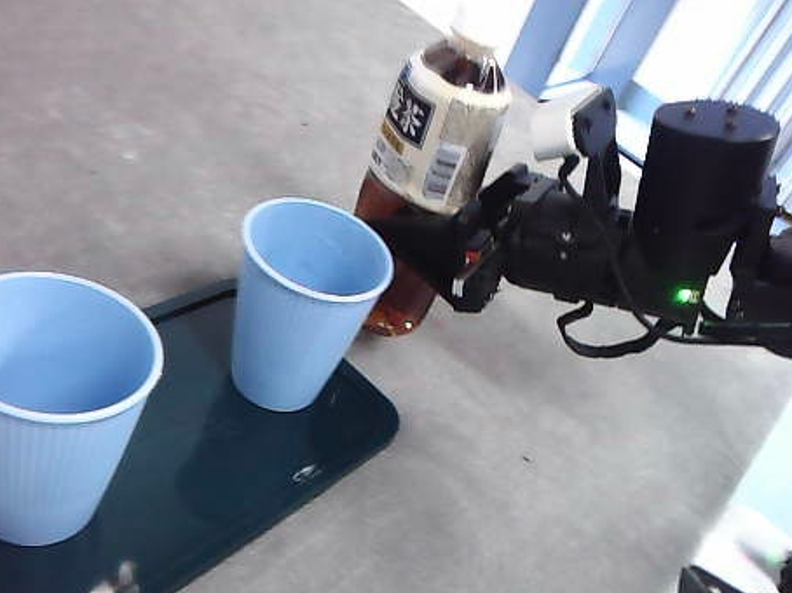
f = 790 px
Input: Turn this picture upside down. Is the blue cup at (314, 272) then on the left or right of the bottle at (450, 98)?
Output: right
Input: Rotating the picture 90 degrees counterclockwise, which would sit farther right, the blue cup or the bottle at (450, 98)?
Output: the blue cup
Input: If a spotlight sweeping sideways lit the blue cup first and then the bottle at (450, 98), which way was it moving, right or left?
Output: right
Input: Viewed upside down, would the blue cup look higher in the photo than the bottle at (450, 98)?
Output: yes
